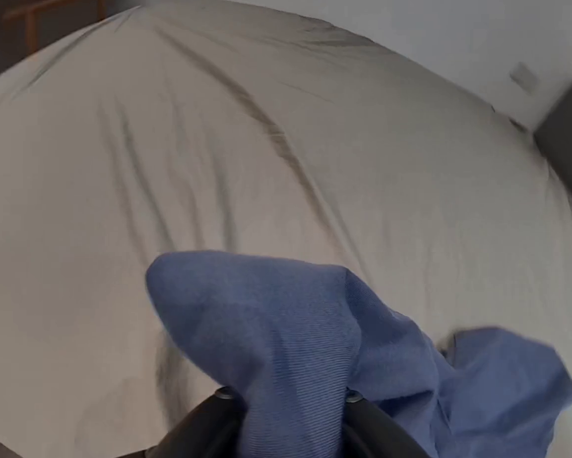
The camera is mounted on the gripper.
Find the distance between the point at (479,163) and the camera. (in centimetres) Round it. 53 centimetres.
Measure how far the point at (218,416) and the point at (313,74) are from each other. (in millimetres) Around 671 millimetres.
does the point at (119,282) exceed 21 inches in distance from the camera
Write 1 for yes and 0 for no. 0
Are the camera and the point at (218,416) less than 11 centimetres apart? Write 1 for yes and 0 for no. 1
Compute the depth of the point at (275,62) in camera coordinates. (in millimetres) About 595 millimetres from the camera.
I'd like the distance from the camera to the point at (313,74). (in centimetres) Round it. Its depth is about 59 centimetres.
